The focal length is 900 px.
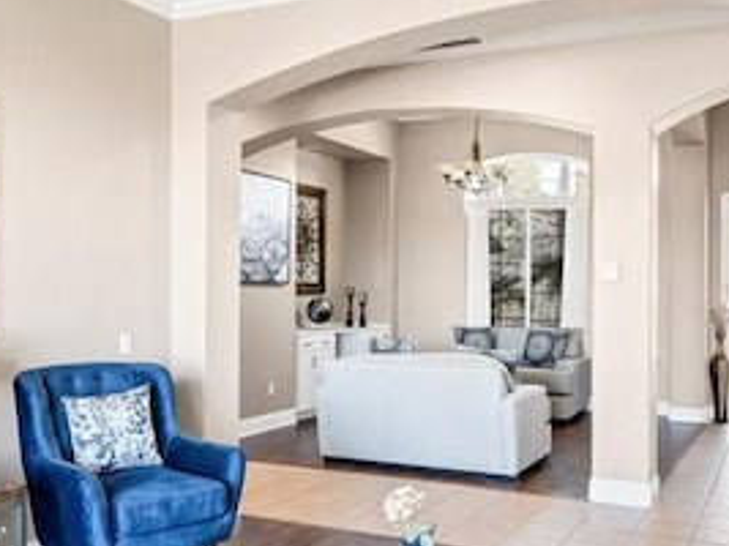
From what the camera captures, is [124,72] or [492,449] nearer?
[124,72]

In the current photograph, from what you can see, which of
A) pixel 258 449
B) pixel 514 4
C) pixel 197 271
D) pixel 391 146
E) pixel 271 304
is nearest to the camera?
pixel 514 4

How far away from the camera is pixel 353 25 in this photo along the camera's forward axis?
4598mm

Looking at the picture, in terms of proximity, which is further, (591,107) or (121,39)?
(591,107)

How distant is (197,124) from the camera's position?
16.4 ft

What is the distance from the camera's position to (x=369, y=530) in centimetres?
486

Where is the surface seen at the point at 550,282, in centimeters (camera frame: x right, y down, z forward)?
(217, 14, 1068)

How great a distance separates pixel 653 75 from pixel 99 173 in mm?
3324

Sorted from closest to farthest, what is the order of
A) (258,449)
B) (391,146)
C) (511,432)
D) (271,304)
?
(511,432) → (258,449) → (271,304) → (391,146)

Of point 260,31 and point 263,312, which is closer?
point 260,31

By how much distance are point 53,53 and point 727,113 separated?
743 cm

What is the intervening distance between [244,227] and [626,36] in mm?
4082

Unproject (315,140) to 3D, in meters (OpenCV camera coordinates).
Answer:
(-0.52, -1.35, 9.57)

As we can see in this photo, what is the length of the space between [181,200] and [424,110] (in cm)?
219

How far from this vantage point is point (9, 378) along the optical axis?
401cm

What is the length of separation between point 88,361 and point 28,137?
1.09m

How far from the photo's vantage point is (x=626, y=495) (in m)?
5.51

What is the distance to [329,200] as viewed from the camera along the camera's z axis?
10728 millimetres

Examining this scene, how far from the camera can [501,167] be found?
1077 cm

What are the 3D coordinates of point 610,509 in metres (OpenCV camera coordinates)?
(1.49, 1.44, 5.39)

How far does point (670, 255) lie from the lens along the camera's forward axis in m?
9.30

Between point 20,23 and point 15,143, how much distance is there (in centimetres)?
53

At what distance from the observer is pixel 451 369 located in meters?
6.36
